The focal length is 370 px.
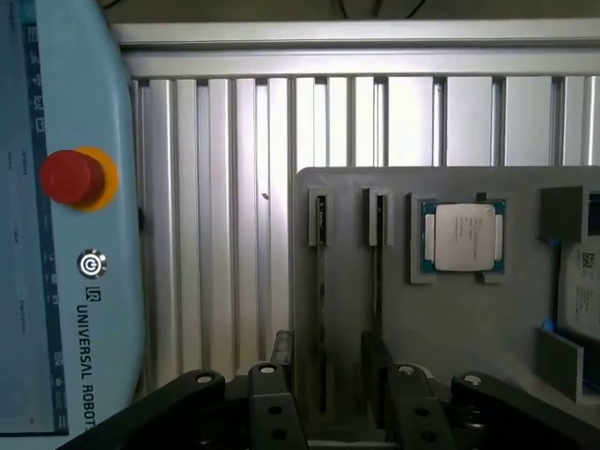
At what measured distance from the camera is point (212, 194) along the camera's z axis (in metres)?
0.251

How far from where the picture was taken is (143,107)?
0.818ft

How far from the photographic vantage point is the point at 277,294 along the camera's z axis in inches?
9.98

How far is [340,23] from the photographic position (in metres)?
0.242

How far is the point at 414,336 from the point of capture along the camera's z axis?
0.807ft

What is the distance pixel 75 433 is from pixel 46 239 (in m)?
0.118

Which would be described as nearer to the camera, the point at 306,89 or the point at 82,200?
the point at 82,200

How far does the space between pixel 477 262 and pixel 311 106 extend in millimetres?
148

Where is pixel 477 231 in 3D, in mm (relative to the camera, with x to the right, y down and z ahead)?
(111, 1, 229)

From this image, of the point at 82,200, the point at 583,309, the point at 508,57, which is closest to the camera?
the point at 82,200

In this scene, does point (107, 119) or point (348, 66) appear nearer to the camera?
point (107, 119)

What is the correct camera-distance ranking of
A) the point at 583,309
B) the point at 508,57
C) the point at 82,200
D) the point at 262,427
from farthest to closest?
1. the point at 508,57
2. the point at 583,309
3. the point at 82,200
4. the point at 262,427

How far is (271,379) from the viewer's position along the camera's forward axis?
100 millimetres

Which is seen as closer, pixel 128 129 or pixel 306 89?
pixel 128 129

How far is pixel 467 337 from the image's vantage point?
0.246 meters

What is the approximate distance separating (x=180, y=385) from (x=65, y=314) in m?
0.162

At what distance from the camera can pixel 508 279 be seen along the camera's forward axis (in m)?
0.234

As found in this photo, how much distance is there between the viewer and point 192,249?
253 mm

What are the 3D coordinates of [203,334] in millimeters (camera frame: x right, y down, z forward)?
(-66, 73, 256)

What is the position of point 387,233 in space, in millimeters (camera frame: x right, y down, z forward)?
(53, 3, 220)

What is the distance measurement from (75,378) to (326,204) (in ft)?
0.598

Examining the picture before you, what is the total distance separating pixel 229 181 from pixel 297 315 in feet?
0.335

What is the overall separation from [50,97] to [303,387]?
233mm
